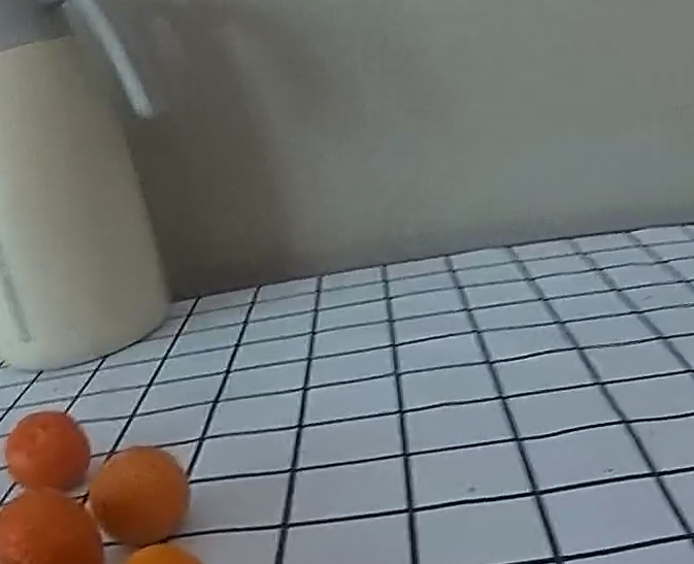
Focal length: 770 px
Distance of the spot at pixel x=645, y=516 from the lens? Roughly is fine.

~0.24 meters.

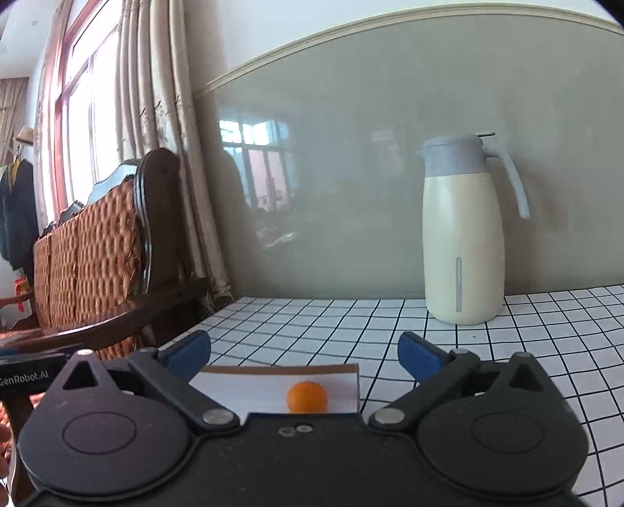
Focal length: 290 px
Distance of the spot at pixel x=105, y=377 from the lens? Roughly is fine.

~0.06 meters.

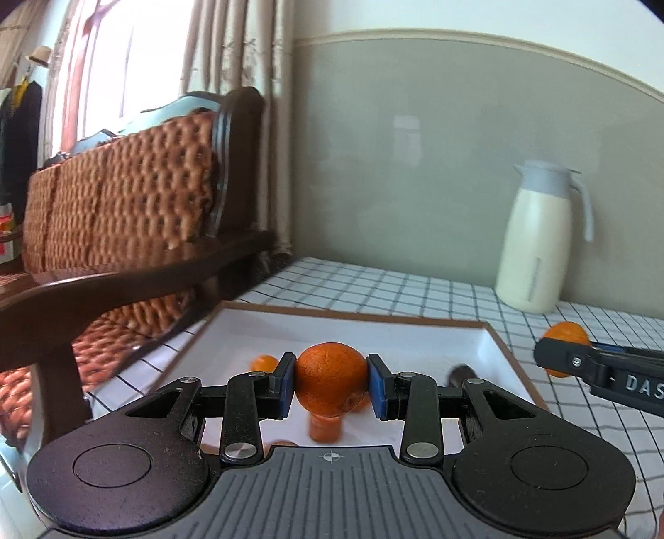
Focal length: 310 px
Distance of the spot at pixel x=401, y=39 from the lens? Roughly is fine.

~0.52 meters.

